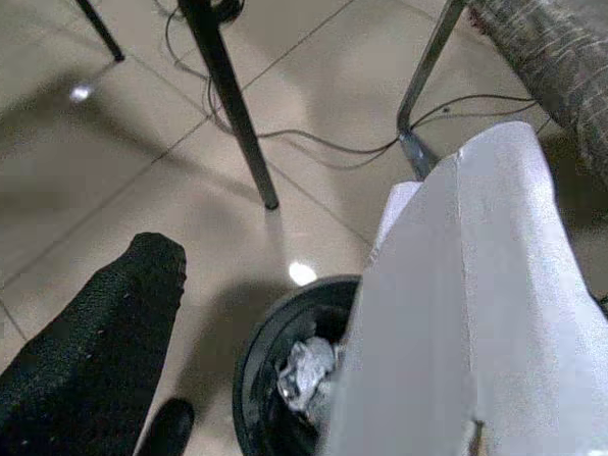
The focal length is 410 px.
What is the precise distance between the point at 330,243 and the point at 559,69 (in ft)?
1.478

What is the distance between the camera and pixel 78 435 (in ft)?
0.193

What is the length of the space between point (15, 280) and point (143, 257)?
0.863 m

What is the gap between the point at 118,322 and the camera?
0.226 feet

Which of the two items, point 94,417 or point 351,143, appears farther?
point 351,143

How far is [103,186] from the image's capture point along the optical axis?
0.837m

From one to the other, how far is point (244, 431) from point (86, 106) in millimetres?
816

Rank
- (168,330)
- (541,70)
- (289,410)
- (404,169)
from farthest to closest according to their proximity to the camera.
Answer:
(404,169) > (289,410) > (541,70) > (168,330)

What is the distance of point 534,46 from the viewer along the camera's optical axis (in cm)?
38.4

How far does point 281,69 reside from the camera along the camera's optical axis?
90.6 cm

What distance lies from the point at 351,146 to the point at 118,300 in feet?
2.543

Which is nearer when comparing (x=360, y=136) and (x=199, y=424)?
(x=199, y=424)

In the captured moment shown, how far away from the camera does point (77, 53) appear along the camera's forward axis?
0.987m

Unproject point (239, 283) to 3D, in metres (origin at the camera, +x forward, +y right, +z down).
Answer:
(0.726, -0.114, 0.096)

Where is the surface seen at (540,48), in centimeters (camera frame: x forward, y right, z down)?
(37.8, 21.6, -16.5)

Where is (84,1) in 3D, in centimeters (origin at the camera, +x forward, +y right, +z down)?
(82.7, -44.9, -46.3)

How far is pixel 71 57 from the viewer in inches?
38.71

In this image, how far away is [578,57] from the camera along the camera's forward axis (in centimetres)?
35.1

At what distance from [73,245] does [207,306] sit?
12.07 inches

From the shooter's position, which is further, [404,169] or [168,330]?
[404,169]

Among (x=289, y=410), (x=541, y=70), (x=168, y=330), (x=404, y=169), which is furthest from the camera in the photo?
(x=404, y=169)

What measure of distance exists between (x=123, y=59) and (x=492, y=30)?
0.847 meters

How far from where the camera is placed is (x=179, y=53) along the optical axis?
3.139 feet
